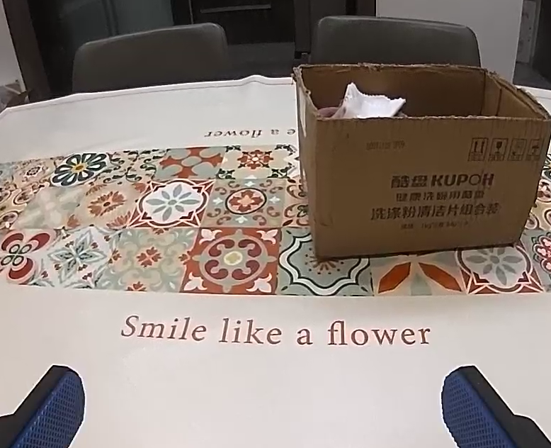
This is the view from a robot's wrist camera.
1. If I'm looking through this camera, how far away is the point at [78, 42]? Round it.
177 cm
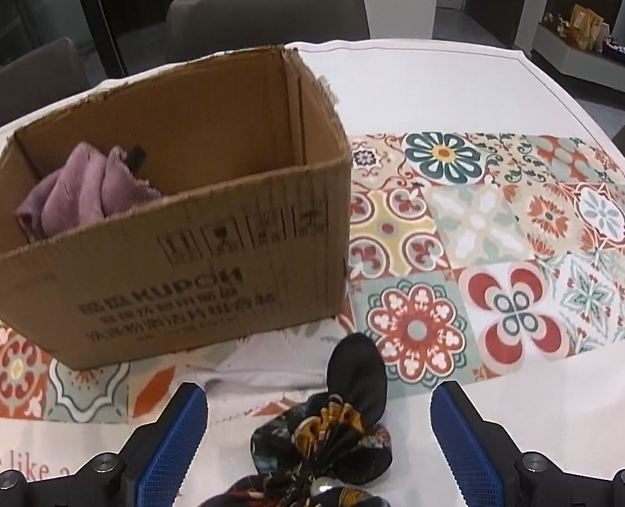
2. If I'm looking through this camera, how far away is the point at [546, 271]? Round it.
30 cm
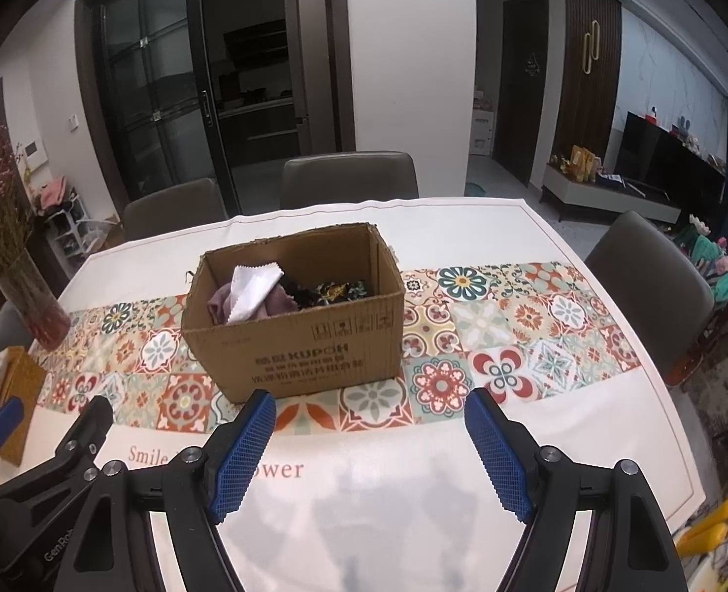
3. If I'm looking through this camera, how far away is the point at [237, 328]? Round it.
27 cm
